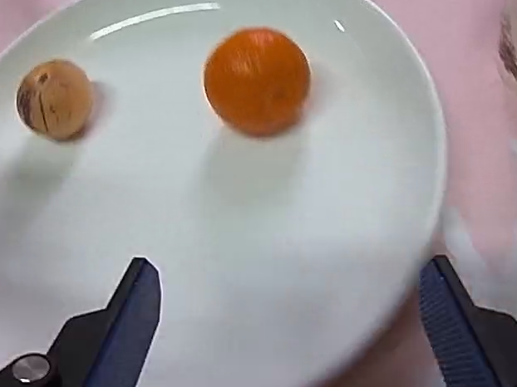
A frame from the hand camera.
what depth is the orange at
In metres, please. 0.213
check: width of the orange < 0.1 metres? Yes.
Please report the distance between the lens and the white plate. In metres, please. 0.205
